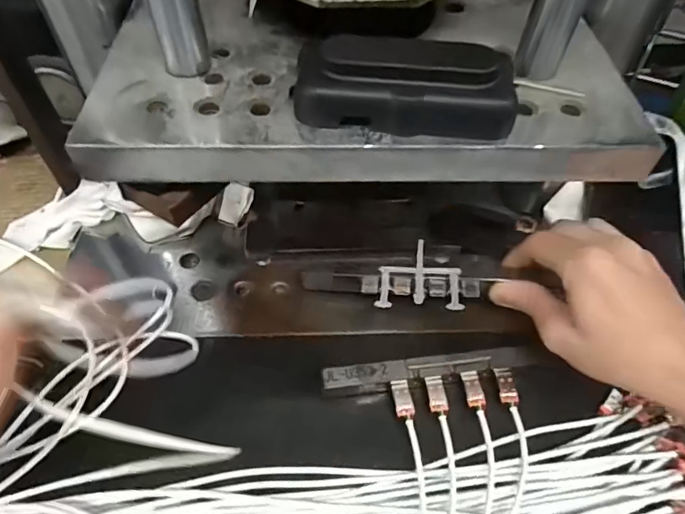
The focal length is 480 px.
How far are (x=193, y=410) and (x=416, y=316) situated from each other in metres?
0.185

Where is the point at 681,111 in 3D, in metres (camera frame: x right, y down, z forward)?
(0.332, -0.142, 0.466)

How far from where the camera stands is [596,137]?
0.228m

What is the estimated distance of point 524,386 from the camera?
39.9 cm

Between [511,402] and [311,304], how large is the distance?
16.3cm

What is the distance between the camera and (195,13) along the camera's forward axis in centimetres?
23.4

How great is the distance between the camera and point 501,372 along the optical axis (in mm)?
334

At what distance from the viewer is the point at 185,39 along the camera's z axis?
23.9 centimetres

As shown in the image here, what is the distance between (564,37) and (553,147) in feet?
0.204

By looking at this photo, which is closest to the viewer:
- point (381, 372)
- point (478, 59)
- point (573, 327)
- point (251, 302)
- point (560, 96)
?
point (478, 59)

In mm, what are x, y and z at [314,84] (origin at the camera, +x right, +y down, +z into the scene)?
(-13, -81, 222)

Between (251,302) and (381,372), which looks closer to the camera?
(381,372)

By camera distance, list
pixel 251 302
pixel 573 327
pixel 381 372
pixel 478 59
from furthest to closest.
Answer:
pixel 251 302 > pixel 381 372 > pixel 573 327 > pixel 478 59

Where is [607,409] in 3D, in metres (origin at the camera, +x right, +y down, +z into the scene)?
(0.181, 0.104, 0.325)

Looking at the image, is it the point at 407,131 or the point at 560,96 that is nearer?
the point at 407,131

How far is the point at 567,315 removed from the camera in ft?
0.968

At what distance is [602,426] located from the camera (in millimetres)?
313

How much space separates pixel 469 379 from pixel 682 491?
13.1cm

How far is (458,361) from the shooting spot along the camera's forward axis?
329 mm

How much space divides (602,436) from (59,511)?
32.8 cm

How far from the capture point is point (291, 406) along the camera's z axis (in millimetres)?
364

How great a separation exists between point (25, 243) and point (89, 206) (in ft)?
0.222

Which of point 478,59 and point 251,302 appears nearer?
point 478,59
